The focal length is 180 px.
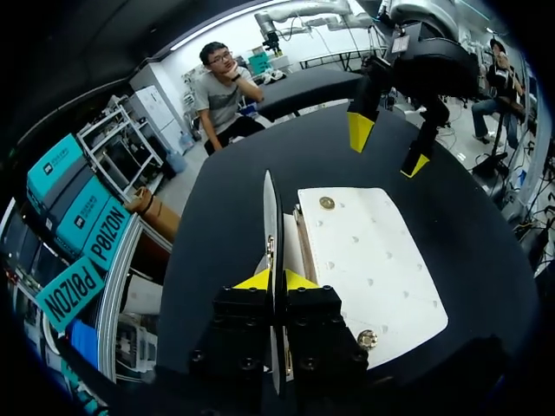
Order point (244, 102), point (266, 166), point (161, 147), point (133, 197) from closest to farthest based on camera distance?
point (266, 166) < point (133, 197) < point (161, 147) < point (244, 102)

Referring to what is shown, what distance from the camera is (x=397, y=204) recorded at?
25.3cm

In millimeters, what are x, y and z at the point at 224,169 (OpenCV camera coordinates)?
(-168, -117, 558)

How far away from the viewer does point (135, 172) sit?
2.534 m

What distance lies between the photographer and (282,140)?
538 millimetres

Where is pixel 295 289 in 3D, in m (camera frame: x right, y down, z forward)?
(0.009, 0.043, 0.086)

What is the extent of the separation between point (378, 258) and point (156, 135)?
4.393 metres

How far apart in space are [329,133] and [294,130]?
0.432ft

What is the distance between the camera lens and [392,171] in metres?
0.300

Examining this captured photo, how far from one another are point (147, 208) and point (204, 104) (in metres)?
0.781

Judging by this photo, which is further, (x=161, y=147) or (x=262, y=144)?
(x=161, y=147)

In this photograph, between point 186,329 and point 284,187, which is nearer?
point 186,329

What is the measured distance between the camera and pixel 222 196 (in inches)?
18.00

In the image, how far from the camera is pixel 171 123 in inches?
144.81

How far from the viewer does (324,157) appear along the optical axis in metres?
0.404

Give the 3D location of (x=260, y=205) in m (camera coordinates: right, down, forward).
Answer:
(-0.034, -0.001, 0.375)

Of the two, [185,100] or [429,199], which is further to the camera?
[185,100]

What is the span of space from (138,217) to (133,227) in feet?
0.243

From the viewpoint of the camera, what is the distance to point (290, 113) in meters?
1.024

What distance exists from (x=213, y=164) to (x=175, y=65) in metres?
5.249

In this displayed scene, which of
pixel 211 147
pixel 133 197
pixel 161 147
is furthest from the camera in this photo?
pixel 161 147

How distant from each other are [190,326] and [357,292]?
0.279 m

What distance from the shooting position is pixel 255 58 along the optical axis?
11.073ft
